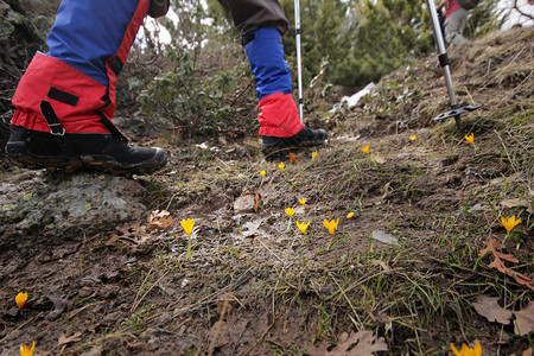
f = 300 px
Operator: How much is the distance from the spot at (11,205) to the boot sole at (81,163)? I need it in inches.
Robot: Approximately 5.0 inches
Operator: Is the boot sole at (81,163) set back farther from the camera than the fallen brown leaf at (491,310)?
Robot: Yep
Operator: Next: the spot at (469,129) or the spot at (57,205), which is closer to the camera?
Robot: The spot at (57,205)
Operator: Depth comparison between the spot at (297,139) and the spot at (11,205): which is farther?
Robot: The spot at (297,139)
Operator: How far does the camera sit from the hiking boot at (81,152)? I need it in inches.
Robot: Approximately 21.7 inches
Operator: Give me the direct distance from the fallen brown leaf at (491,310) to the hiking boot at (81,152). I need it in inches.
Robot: Approximately 25.7 inches
